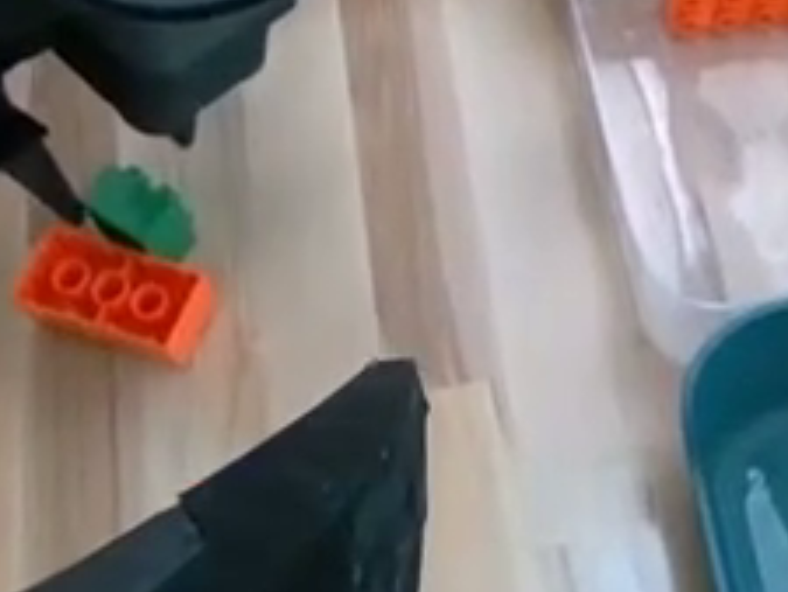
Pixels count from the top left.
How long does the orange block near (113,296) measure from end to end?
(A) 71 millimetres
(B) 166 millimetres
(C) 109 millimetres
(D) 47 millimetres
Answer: A
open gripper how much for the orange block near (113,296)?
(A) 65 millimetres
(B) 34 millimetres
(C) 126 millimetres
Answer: B
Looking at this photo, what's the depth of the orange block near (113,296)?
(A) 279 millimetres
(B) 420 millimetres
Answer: B
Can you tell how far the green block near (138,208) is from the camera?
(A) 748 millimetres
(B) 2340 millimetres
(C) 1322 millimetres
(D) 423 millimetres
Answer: D
